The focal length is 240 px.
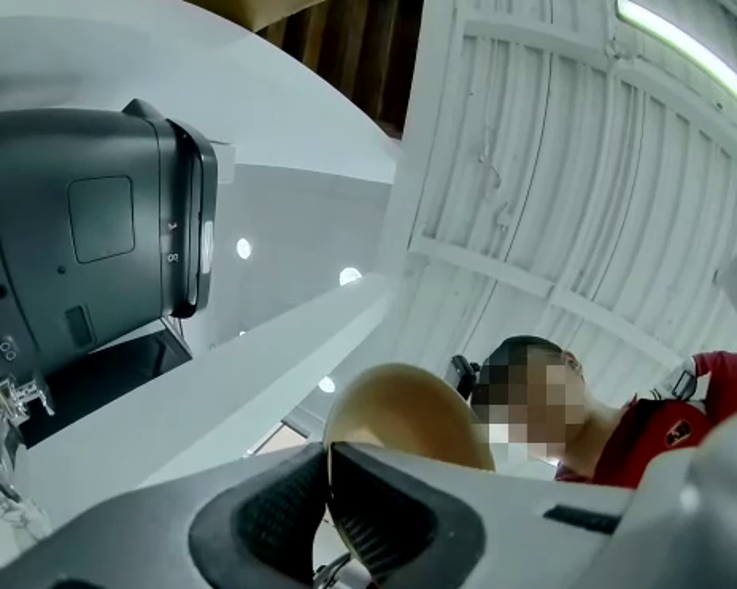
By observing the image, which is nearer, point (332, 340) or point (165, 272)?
point (165, 272)

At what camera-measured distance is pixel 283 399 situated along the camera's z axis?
64.4 cm

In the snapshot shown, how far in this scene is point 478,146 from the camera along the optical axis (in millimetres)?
1586

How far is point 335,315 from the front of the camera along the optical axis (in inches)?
40.74

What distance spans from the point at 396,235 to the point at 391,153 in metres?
0.54

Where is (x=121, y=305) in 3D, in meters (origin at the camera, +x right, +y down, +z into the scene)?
(-0.544, 0.007, 0.366)

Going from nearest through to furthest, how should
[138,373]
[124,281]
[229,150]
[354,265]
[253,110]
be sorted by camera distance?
[124,281]
[138,373]
[253,110]
[229,150]
[354,265]

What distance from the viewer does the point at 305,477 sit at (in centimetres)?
7.7

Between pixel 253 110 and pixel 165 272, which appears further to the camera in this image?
pixel 253 110

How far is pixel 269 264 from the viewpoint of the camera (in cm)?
346.3

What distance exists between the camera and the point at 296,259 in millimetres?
3249

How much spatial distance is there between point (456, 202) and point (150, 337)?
2.00 metres

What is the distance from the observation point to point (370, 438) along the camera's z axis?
13.5cm

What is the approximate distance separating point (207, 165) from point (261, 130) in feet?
3.08

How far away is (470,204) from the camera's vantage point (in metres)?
1.72

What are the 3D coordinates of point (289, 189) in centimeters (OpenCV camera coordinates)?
(-101.0, -144.1, 303.0)

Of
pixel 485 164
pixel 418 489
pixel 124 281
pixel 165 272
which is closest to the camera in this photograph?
pixel 418 489

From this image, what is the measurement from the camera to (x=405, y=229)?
1670mm

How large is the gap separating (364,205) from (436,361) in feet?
6.11

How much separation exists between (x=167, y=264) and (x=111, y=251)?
0.14 m

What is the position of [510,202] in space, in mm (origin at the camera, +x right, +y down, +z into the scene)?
(1013, -661, 1609)

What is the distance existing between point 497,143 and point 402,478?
2.07 metres

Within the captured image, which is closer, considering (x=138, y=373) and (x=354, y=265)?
(x=138, y=373)
